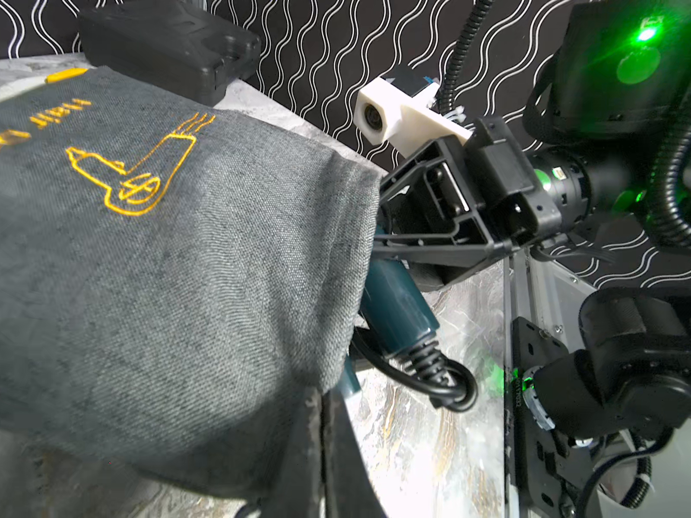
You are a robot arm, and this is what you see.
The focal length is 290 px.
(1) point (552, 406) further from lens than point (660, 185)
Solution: yes
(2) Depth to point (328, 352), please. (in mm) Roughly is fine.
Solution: 104
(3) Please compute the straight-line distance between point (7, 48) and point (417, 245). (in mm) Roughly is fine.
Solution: 581
